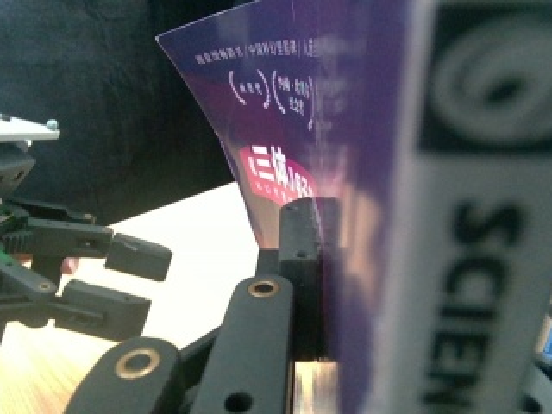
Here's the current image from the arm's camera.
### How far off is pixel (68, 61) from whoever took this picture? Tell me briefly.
The camera is 110.9 cm from pixel (68, 61).

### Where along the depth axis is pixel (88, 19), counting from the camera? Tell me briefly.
Roughly 111.0 cm from the viewpoint.

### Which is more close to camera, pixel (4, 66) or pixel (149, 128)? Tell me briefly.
Pixel (4, 66) is the nearer one.

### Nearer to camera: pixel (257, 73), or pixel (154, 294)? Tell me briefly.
Pixel (257, 73) is the nearer one.

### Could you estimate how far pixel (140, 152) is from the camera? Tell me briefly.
133.8 cm, roughly.

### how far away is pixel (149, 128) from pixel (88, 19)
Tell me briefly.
~36.4 cm

